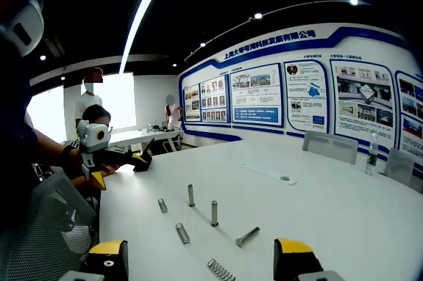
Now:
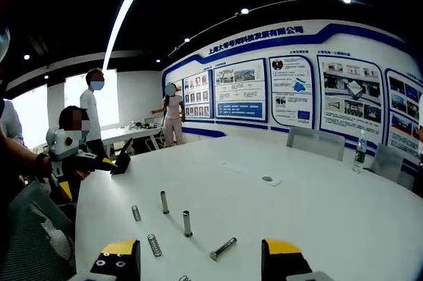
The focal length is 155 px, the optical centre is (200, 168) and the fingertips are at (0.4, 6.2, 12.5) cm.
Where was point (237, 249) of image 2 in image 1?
[260, 238]
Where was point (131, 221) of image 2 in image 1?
[158, 213]
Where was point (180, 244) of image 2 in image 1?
[207, 233]
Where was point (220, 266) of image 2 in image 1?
[245, 252]
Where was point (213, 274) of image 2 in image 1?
[239, 259]
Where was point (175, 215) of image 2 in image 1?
[200, 208]
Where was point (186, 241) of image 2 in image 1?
[212, 230]
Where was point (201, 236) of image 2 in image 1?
[226, 226]
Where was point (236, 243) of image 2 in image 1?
[259, 232]
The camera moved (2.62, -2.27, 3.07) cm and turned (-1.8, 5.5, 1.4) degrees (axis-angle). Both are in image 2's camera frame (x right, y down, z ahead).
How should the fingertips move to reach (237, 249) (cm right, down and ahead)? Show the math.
Match in image 1: (260, 238)
Lens distortion: too large to triangulate
Depth ≈ 24.6 cm
Right of the camera ≈ 6.7 cm
Down from the camera ≈ 14.7 cm
From the fingertips = (right, down, depth) − fingertips = (6.7, 14.7, 24.6) − (0.4, 6.2, 12.5) = (6.3, 8.5, 12.1) cm
Is that point where the fingertips would close? no
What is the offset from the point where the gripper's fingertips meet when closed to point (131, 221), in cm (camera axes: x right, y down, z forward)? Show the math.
Match in image 1: (158, 213)
Lens distortion: too large to triangulate
Depth ≈ 32.4 cm
Right of the camera ≈ -16.3 cm
Down from the camera ≈ 12.6 cm
From the fingertips = (right, down, depth) − fingertips = (-16.3, 12.6, 32.4) − (0.4, 6.2, 12.5) = (-16.7, 6.4, 19.9) cm
Is that point where the fingertips would close? no
